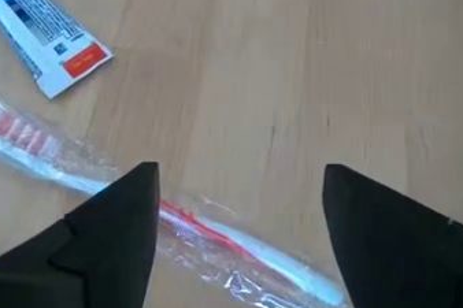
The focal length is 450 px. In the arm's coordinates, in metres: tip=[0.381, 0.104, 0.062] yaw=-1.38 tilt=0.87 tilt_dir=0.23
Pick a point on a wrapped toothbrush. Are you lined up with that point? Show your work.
Wrapped toothbrush: at (178, 222)
Spot straight below the gripper: (241, 242)
Error right in the picture ≈ -0.024 m
Error up in the picture ≈ 0.008 m
Picture right, in the arm's axes = (cos(yaw), sin(yaw)) = (cos(-1.38), sin(-1.38)) = (0.190, -0.982)
Picture up, in the arm's axes = (-sin(yaw), cos(yaw)) = (0.982, 0.190)
Move = error right · picture right + error up · picture up = -0.024 · (0.190, -0.982) + 0.008 · (0.982, 0.190) = (0.003, 0.025) m
Goal = tip + move = (0.381, 0.104) + (0.003, 0.025) = (0.384, 0.129) m
Distance to move = √(0.003² + 0.025²) = 0.025 m
Lined up (within 0.02 m)? 0.025 ≥ 0.02, so no
